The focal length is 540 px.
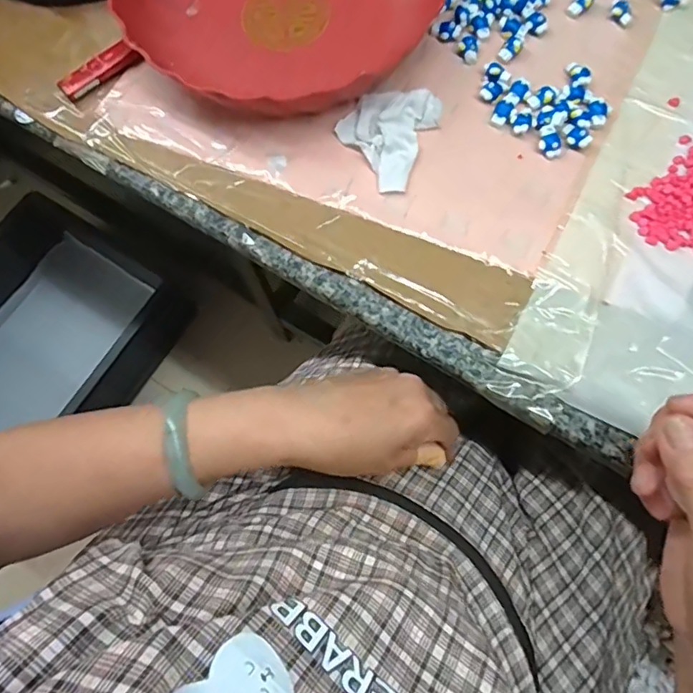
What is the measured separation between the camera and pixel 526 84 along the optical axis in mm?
402

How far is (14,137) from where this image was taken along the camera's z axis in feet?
4.325

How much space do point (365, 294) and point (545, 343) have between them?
4.77 inches

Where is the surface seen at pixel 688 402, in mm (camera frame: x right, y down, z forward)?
(156, 26, 248)

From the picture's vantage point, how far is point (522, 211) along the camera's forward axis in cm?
37.8

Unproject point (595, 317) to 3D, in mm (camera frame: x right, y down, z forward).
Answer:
(160, -19, 350)

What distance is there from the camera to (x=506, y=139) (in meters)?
0.396

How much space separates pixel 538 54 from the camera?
16.45 inches

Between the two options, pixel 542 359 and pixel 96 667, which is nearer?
pixel 96 667

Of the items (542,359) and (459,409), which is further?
(459,409)

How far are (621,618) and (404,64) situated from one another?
0.442 metres

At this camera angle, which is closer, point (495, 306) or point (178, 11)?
point (495, 306)

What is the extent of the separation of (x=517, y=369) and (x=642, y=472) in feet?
0.319

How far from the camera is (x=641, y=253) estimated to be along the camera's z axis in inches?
14.26

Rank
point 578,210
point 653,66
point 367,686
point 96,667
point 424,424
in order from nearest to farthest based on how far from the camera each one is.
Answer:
point 96,667 → point 367,686 → point 424,424 → point 578,210 → point 653,66

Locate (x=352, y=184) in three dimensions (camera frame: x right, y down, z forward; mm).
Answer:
(4, -116, 389)

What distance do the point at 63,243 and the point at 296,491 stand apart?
41.88 inches

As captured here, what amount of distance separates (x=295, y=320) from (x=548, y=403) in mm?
729

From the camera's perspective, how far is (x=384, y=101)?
0.398 m

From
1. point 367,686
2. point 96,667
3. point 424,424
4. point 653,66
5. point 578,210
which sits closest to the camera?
point 96,667

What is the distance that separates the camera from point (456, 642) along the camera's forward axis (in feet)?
0.797

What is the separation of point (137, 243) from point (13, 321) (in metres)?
0.316

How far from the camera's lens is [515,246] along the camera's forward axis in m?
0.368
